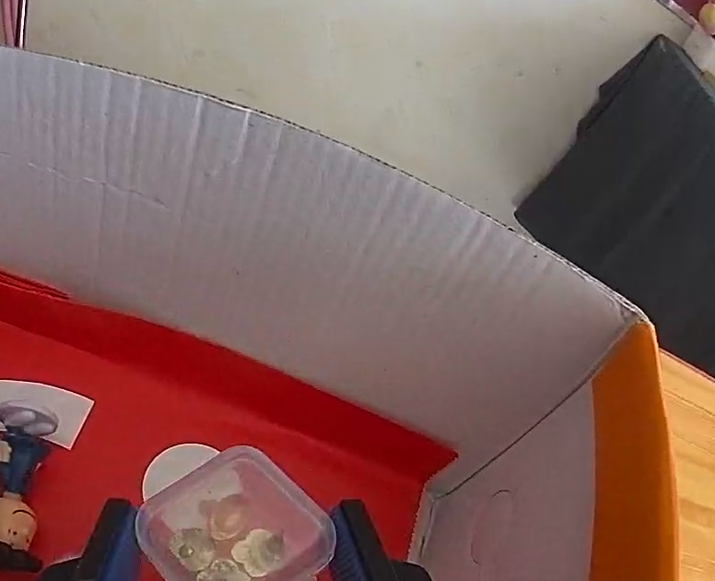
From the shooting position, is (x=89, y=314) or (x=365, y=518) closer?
(x=365, y=518)

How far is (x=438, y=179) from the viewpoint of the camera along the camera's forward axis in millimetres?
1289

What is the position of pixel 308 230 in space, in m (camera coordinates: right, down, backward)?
(-0.012, -0.015, -0.137)

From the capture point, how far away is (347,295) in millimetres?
148

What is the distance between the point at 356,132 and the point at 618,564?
119.6 cm

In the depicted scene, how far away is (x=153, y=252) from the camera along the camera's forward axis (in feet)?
0.491

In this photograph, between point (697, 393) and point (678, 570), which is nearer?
point (678, 570)

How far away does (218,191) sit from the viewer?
134 mm

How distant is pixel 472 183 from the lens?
1283mm

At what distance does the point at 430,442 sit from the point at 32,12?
1.296m

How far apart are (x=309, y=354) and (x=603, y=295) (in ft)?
0.281

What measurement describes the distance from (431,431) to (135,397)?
0.100m

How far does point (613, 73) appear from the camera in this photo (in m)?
1.007

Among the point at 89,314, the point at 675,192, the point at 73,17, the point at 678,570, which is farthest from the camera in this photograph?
the point at 73,17

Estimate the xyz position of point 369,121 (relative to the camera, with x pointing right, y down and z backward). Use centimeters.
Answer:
(3.6, -36.6, -120.0)

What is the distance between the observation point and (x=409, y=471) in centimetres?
19.2

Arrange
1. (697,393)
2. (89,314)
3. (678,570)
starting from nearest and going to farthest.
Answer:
1. (678,570)
2. (89,314)
3. (697,393)

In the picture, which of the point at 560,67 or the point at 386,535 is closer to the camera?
the point at 386,535

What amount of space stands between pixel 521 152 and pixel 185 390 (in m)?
1.146

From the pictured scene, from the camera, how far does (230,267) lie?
14.9cm

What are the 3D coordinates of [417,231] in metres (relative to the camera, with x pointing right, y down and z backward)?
(0.014, -0.014, -0.131)

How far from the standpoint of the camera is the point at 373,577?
0.274 feet

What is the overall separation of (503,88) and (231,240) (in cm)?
108.1
